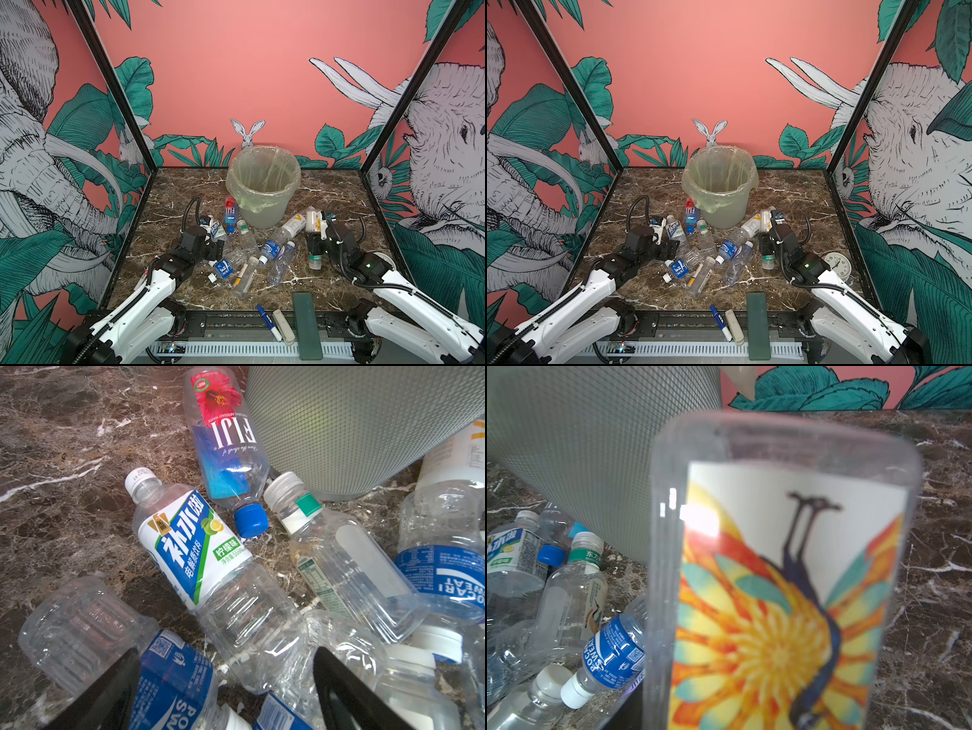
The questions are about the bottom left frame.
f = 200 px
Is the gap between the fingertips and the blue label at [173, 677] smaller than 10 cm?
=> yes
